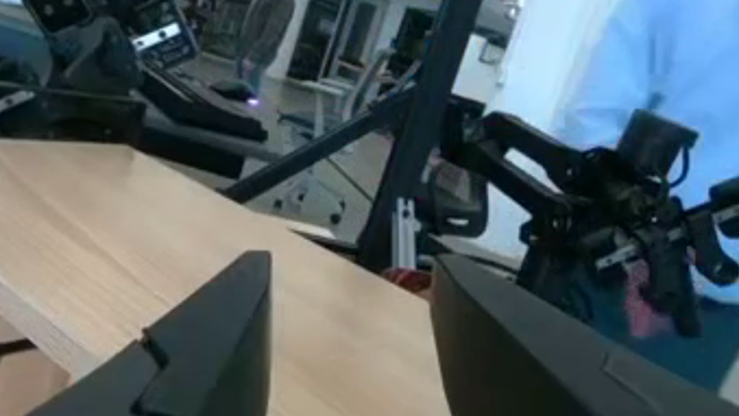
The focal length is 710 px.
So how far is the spot at pixel (186, 371) from the spot at pixel (203, 260) (cm)?
28
Which sits closer to the camera, the spot at pixel (1, 190) or the spot at pixel (186, 371), in this frame?
spot at pixel (186, 371)
50 cm: is the spot at pixel (430, 116) farther than that from the camera?
Yes.
Range to the spot at pixel (110, 68) (cm)?
53
Straight-line distance, the spot at pixel (35, 114) to the spot at pixel (1, 190) (cm)?
25
